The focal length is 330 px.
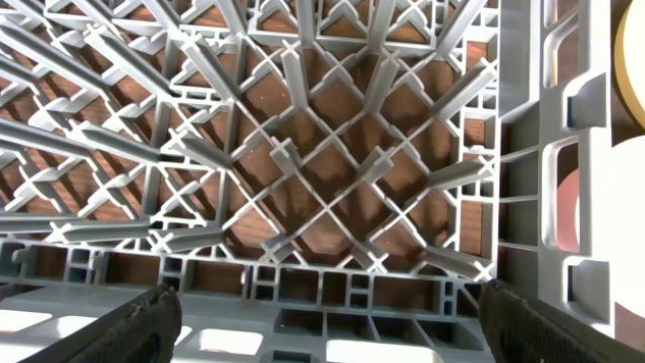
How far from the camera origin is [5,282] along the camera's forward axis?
0.797 ft

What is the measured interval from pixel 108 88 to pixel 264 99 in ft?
0.412

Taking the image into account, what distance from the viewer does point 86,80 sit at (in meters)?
0.243

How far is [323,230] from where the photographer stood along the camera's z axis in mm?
252

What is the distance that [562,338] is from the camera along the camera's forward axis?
6.3 centimetres

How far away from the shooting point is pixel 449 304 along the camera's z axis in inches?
9.48

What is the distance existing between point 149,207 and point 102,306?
7.3 cm

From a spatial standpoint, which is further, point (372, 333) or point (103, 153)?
point (103, 153)

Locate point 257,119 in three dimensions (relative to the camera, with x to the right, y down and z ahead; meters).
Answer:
(-0.052, -0.049, 0.263)

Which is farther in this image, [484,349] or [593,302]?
[593,302]

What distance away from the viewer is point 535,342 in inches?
2.64

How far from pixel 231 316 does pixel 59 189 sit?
0.176 m

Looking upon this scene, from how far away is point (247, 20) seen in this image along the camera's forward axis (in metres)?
0.264

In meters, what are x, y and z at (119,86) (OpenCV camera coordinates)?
(-0.165, -0.077, 0.268)

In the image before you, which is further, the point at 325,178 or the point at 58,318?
the point at 325,178

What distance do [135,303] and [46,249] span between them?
0.792 feet

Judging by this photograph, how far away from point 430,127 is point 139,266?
0.818 feet

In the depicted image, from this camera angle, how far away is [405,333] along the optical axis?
0.785 ft

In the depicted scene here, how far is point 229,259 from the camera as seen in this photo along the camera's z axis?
0.240 m

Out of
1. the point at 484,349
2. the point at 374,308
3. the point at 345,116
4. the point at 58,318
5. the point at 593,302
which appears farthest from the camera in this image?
the point at 345,116

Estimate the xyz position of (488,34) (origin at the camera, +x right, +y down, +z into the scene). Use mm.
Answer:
(133, -118, 261)

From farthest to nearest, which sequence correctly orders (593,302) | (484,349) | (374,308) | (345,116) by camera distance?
1. (345,116)
2. (374,308)
3. (593,302)
4. (484,349)

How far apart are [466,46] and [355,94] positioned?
0.099 metres
